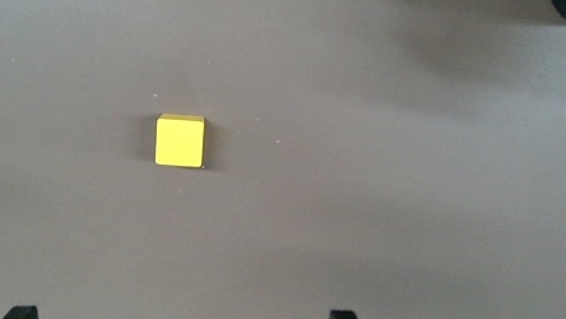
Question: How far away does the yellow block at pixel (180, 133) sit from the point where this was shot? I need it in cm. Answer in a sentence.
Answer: The z-distance from the camera to the yellow block at pixel (180, 133) is 52.4 centimetres.

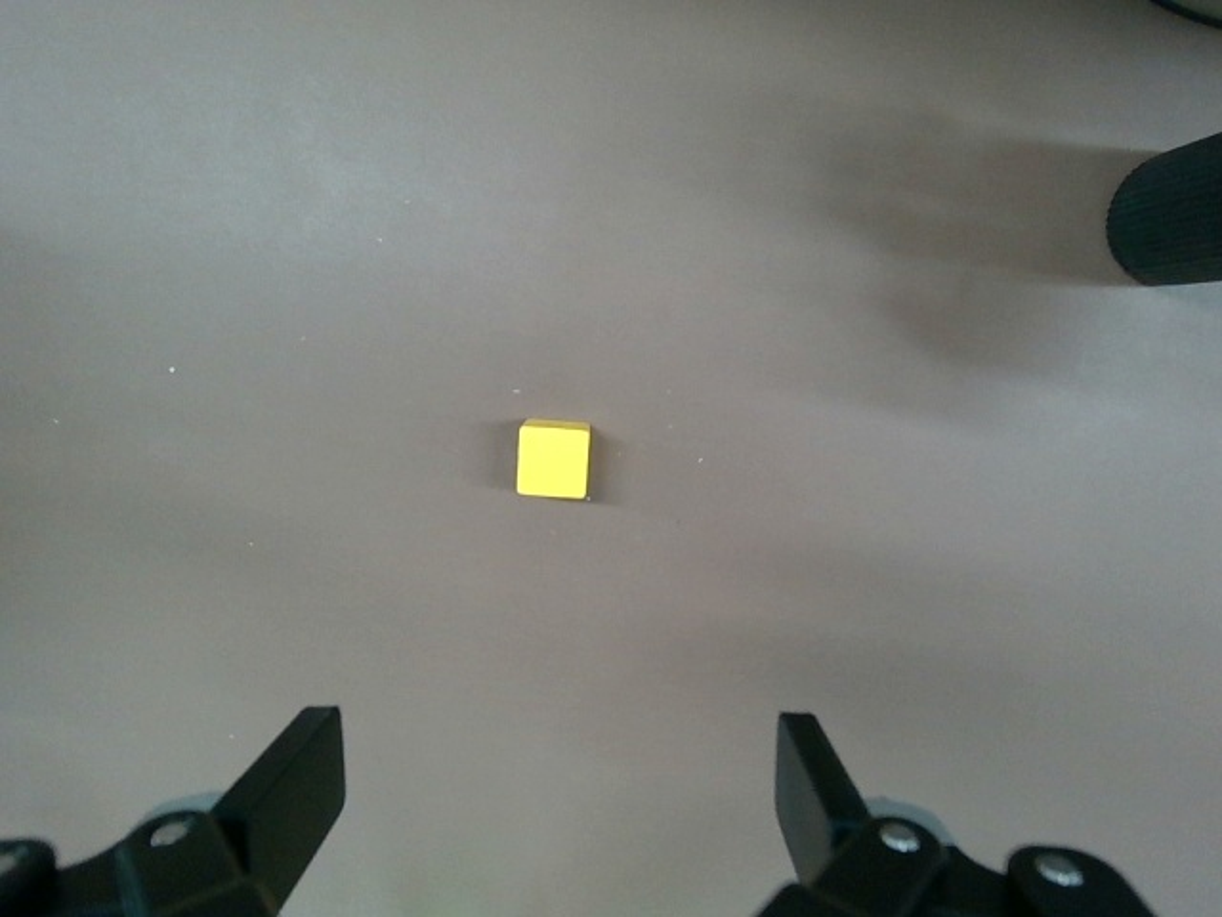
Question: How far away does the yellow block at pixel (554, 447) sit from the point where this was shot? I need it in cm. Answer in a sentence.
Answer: The z-distance from the camera to the yellow block at pixel (554, 447) is 52.4 centimetres.

